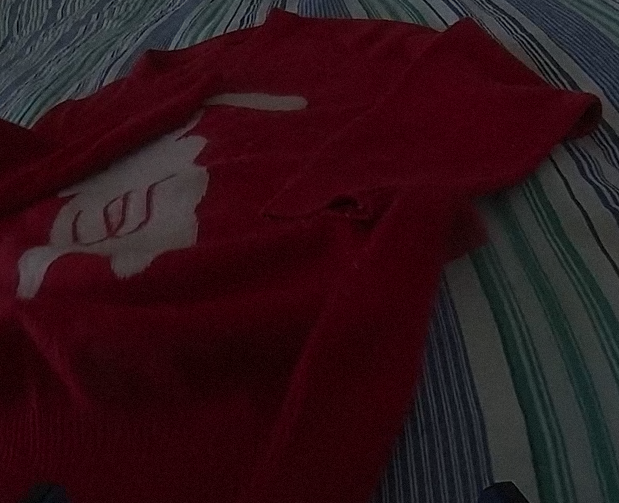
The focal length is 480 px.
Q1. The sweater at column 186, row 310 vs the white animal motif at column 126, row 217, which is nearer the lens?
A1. the sweater

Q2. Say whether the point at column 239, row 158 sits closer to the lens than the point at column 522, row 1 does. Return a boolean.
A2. true

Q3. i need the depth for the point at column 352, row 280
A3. ~5.8 inches

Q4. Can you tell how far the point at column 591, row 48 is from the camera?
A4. ~11.5 inches

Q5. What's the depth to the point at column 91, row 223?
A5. ~10.2 inches

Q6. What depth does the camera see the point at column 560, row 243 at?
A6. ~7.4 inches

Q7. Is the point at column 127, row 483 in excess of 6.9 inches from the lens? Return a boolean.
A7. false

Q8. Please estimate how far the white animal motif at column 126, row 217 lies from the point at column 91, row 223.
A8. ~1.1 inches

